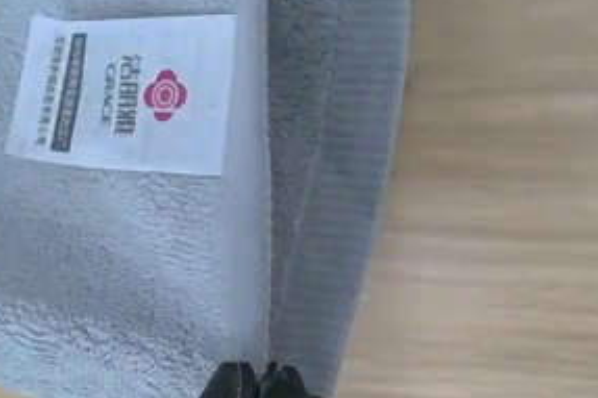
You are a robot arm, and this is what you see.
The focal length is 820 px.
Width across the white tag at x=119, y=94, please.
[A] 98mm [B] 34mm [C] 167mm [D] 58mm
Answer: [B]
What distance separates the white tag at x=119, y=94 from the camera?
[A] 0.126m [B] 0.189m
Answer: [B]
